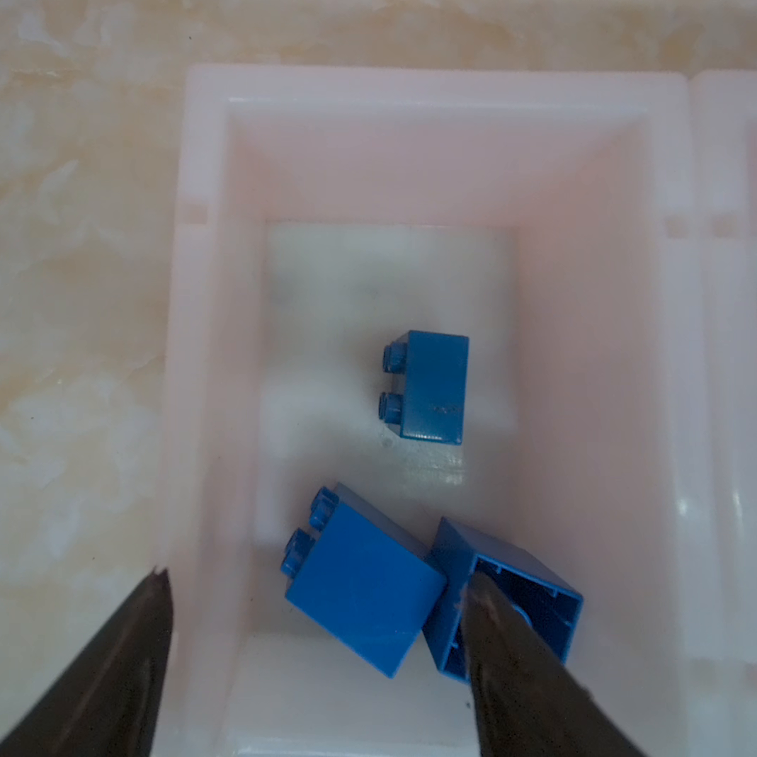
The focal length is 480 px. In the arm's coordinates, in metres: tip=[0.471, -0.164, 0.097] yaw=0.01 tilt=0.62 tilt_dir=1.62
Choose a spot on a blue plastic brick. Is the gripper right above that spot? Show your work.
Blue plastic brick: at (366, 586)
Spot straight below the gripper: (317, 529)
Gap right in the picture ≈ 0.015 m
Gap up in the picture ≈ -0.015 m
Picture right, in the arm's axes = (cos(yaw), sin(yaw)) = (cos(0.01), sin(0.01)) = (1.000, 0.010)
Picture up, in the arm's axes = (-sin(yaw), cos(yaw)) = (-0.010, 1.000)
Move = gap right × picture right + gap up × picture up = 0.015 × (1.000, 0.010) + (-0.015) × (-0.010, 1.000) = (0.015, -0.015) m
New position = tip + move = (0.471, -0.164) + (0.015, -0.015) = (0.486, -0.179) m
Distance to move = √(0.015² + (-0.015)²) = 0.021 m
Lined up (within 0.02 m)? 0.021 ≥ 0.02, so no
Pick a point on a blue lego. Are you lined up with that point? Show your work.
Blue lego: at (423, 359)
Spot straight below the gripper: (317, 529)
Gap right in the picture ≈ 0.033 m
Gap up in the picture ≈ 0.049 m
Picture right, in the arm's axes = (cos(yaw), sin(yaw)) = (cos(0.01), sin(0.01)) = (1.000, 0.010)
Picture up, in the arm's axes = (-sin(yaw), cos(yaw)) = (-0.010, 1.000)
Move = gap right × picture right + gap up × picture up = 0.033 × (1.000, 0.010) + 0.049 × (-0.010, 1.000) = (0.033, 0.049) m
New position = tip + move = (0.471, -0.164) + (0.033, 0.049) = (0.504, -0.115) m
Distance to move = √(0.033² + 0.049²) = 0.059 m
Lined up (within 0.02 m)? 0.059 ≥ 0.02, so no
